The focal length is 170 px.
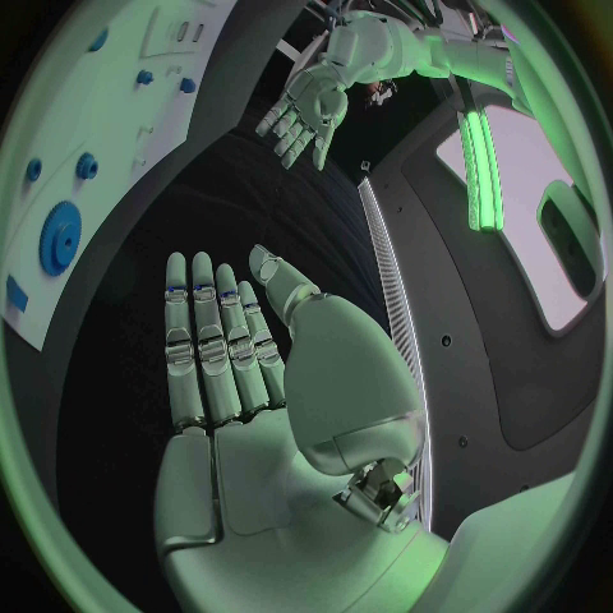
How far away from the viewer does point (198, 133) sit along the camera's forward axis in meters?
0.32

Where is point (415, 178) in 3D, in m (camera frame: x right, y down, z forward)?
(1.484, -1.336, 1.717)

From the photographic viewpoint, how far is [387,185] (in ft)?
7.06

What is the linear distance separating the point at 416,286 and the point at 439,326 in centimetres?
41.3

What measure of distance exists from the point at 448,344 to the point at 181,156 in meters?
1.77

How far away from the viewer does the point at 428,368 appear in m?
1.18

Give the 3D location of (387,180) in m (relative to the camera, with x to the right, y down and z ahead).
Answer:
(1.312, -1.535, 2.176)

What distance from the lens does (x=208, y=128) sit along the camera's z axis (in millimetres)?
349

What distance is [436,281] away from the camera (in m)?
1.31

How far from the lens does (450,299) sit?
1156 millimetres

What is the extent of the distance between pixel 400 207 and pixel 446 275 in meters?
1.02

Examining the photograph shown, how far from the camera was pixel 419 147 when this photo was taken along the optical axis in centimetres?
172.2

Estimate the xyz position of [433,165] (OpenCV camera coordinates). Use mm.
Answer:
(1644, -1406, 1494)

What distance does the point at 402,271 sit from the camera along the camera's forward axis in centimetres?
166.5

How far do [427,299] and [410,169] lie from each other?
1.57 meters

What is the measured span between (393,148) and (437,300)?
2.30 metres

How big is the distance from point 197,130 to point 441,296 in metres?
1.80

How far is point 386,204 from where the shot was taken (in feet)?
6.89
